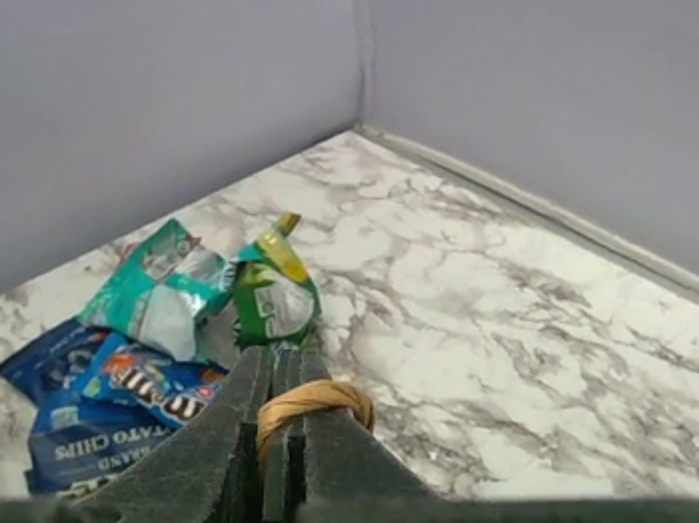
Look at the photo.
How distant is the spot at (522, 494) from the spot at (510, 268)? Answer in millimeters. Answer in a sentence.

The real-world distance between the spot at (510, 268) and the spot at (522, 494) is approximately 271 millimeters.

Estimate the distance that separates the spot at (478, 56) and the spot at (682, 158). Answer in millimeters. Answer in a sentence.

The spot at (682, 158) lies at a distance from the spot at (478, 56) of about 252 millimeters.

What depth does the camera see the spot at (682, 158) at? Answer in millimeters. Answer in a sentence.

Along the camera's viewing axis, the spot at (682, 158) is 732 millimeters out.

